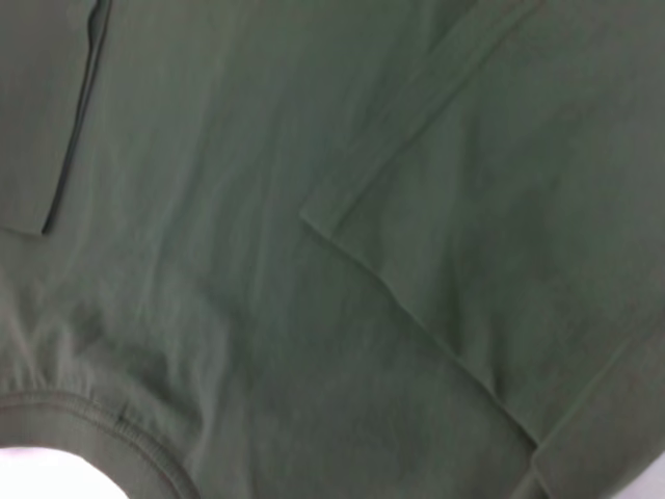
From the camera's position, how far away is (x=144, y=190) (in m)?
0.326

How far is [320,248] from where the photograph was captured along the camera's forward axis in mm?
266

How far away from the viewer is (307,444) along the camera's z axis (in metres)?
0.248

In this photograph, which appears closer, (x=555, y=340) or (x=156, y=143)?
(x=555, y=340)

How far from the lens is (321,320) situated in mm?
257

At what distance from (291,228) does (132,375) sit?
10.4cm

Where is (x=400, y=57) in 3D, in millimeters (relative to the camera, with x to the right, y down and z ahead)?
(26, -82, 269)

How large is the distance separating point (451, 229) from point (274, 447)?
0.112 metres

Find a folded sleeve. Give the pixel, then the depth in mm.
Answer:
(498, 229), 231 mm

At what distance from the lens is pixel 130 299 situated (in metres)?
0.309

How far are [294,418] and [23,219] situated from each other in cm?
21.4

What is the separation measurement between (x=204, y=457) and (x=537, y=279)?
0.511ft

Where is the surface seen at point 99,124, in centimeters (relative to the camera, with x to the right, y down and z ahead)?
(-13.4, -7.1, 35.4)

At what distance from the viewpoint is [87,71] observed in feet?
1.214

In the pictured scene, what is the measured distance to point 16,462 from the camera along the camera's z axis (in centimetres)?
32.4

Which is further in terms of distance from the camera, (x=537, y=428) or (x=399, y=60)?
(x=399, y=60)

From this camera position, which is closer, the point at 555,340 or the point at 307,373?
the point at 555,340

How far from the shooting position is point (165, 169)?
323mm
